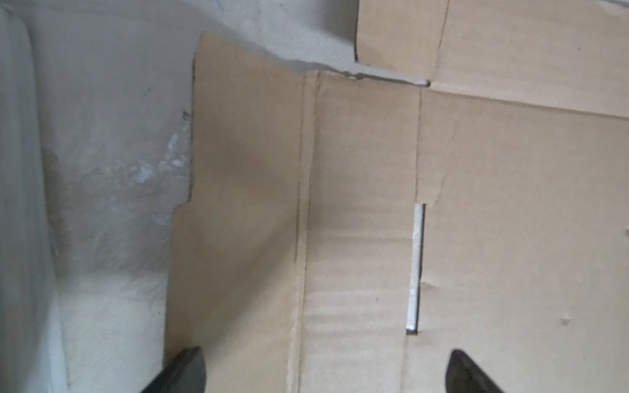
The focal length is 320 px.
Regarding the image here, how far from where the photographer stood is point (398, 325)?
151 millimetres

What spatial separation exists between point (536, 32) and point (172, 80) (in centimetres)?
17.4

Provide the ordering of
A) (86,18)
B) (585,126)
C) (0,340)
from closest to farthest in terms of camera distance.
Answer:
(0,340) < (86,18) < (585,126)

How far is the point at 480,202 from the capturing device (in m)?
0.156

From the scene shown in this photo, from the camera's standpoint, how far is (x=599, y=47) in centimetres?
16.5

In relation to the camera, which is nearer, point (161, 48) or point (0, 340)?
point (0, 340)

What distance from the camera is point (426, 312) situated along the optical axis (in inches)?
6.04

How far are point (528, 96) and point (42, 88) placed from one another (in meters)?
0.212

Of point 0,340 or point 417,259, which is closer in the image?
point 0,340

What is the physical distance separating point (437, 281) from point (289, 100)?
0.105 m

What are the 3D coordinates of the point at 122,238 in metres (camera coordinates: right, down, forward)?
(-0.074, 0.015, 0.126)

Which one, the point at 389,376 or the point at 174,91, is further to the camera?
the point at 389,376

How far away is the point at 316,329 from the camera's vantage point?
0.468ft

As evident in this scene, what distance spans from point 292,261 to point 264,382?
45 millimetres

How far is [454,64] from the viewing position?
0.488 feet

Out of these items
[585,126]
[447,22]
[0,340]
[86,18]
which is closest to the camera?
[0,340]

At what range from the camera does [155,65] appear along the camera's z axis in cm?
12.4

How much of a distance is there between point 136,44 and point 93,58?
0.016 metres

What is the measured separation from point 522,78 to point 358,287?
0.419 ft

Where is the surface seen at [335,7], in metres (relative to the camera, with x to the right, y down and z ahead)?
(0.009, -0.077, 0.137)

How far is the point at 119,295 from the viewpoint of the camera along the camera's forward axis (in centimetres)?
12.7

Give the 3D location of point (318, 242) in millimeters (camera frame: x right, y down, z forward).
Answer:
(1, 18, 140)

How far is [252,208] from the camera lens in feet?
0.405
